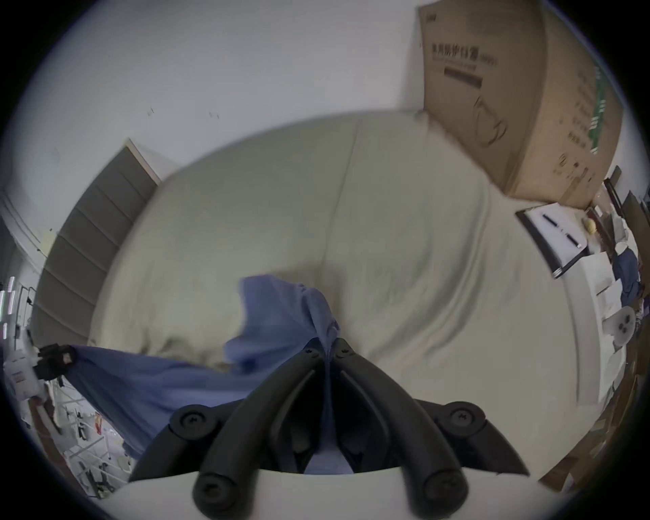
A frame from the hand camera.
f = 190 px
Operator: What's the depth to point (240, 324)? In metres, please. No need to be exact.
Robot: around 0.27 metres
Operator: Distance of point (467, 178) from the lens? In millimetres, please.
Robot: around 336 millimetres
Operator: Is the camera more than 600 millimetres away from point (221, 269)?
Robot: no
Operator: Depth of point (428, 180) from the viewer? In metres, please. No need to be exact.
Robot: around 0.35 metres
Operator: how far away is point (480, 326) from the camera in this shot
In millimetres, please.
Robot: around 195 millimetres
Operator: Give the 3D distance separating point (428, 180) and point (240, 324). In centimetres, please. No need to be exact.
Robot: around 45 centimetres
